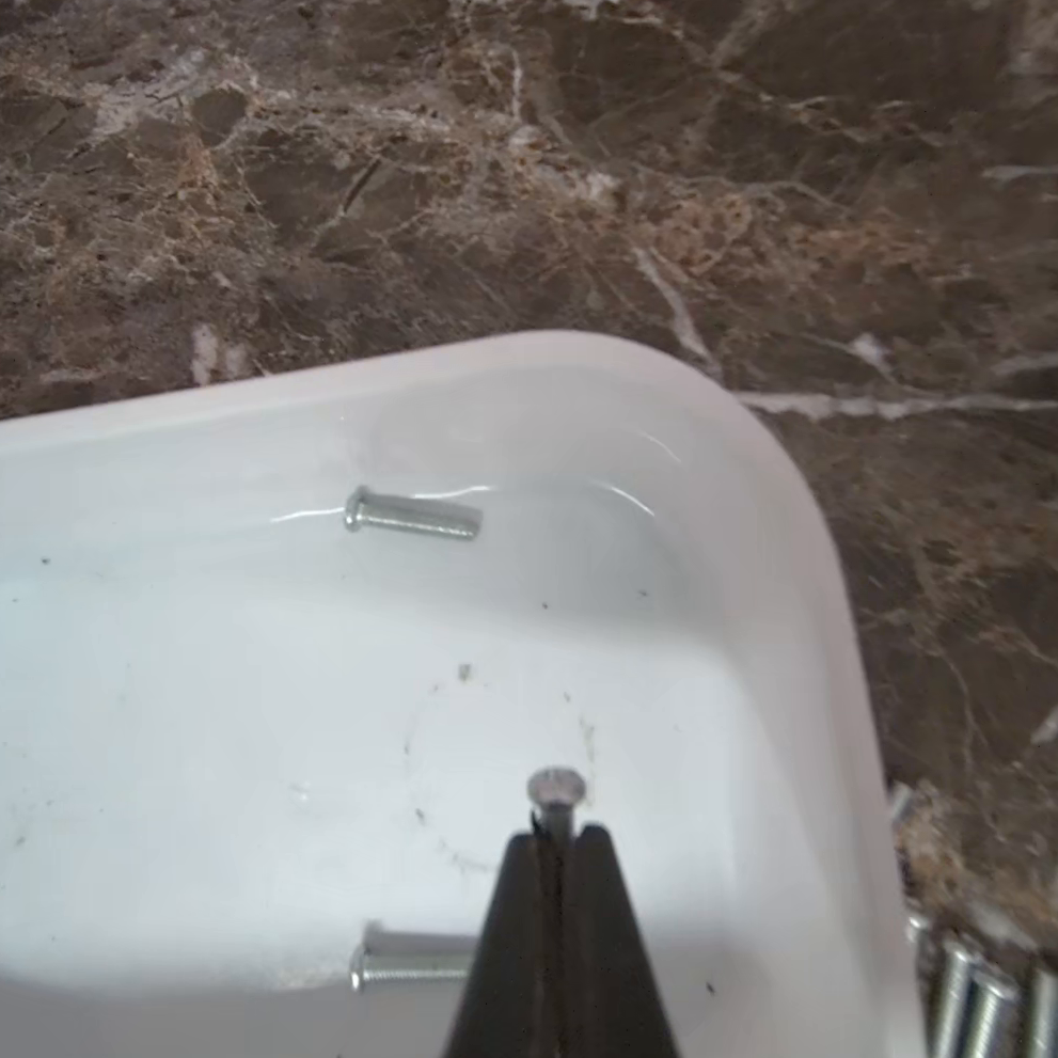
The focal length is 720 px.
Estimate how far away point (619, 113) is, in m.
0.200
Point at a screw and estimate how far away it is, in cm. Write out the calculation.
Pixel: (370, 510)
Endpoints: (345, 507), (479, 518)
Size in pixels = sqrt((479 - 345)**2 + (518 - 507)**2) = 134 px
Physical size ~ 3.5 cm
Depth = focal length * physical size / size in pixels = 720 * 3.5 / 134 = 18.8 cm
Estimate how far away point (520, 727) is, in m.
0.181
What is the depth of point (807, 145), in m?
0.194
